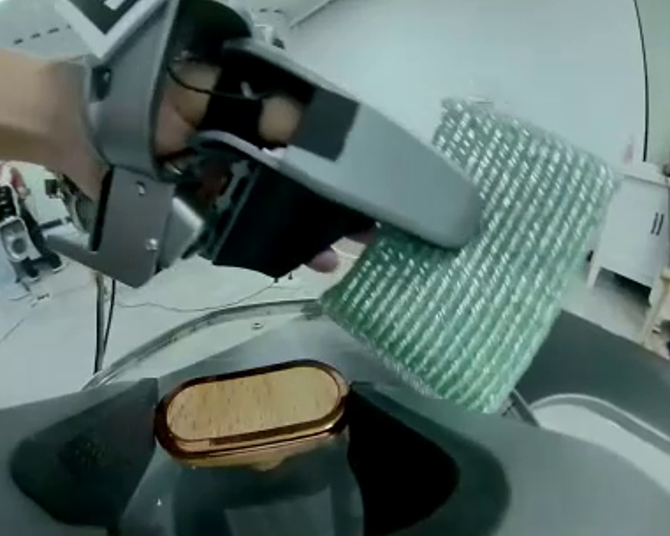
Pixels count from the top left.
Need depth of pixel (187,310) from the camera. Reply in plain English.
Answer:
Depth: 5.0 ft.
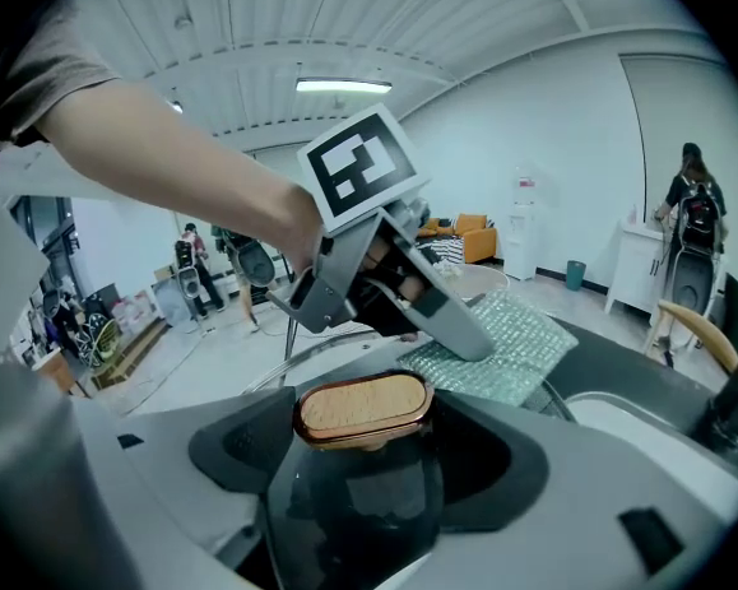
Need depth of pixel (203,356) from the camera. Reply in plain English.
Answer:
Depth: 5.2 ft.
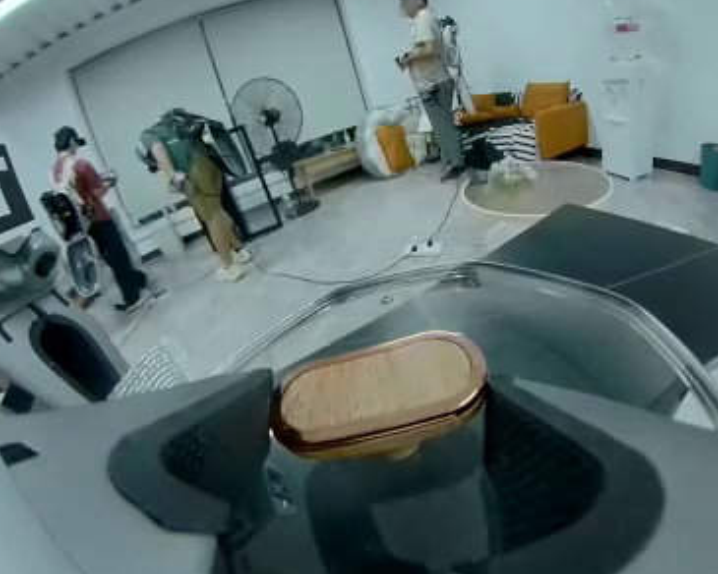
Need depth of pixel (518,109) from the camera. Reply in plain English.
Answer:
Depth: 8.0 ft.
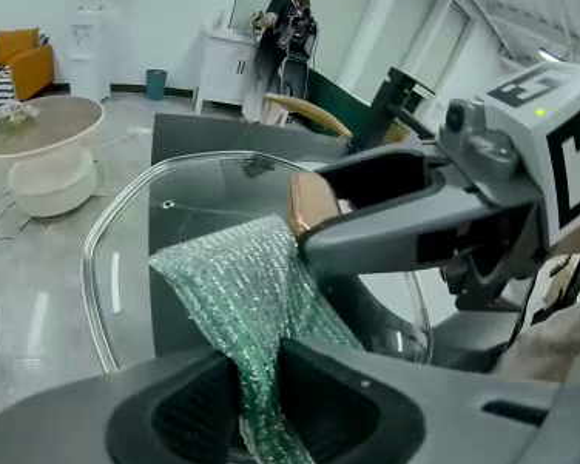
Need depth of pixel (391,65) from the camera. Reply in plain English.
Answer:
Depth: 9.6 ft.
